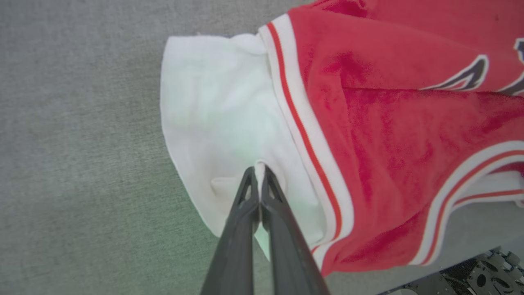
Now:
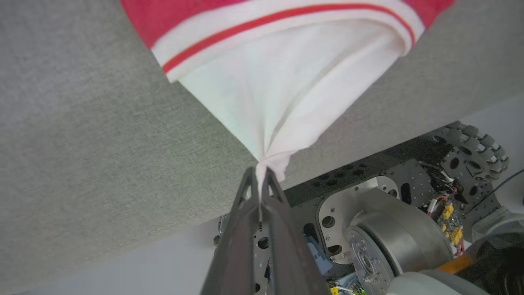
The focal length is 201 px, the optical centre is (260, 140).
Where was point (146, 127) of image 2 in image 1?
[198, 252]
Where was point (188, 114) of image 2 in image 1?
hidden
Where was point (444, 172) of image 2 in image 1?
[471, 289]
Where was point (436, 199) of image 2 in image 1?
out of view
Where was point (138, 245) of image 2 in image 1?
out of view
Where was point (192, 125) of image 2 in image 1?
hidden
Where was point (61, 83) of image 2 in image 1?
[131, 201]
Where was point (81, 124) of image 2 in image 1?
[136, 242]
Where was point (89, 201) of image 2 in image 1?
out of view
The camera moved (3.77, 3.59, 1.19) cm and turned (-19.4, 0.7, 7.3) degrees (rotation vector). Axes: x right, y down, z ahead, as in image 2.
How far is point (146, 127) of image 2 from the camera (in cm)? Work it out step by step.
In image 1: (198, 252)
Lens distortion: small
With the camera's turn undone = (198, 252) rotated by (19.4, -0.7, -7.3) degrees = (212, 181)
Disparity in x = 212 - 146 = 66 px
Pixels from centre = 212 - 260 = -48 px
Depth = (focal length * move right - pixels from centre * move ahead) / disparity = (201 * 3.77 - (-48) * 1.19) / 66 = (757.77 - (-57.12)) / 66 = 814.89 / 66 = 12.3 cm
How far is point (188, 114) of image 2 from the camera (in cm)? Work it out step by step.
In image 1: hidden, so can't triangulate
Depth by eye ~ 12.4 cm
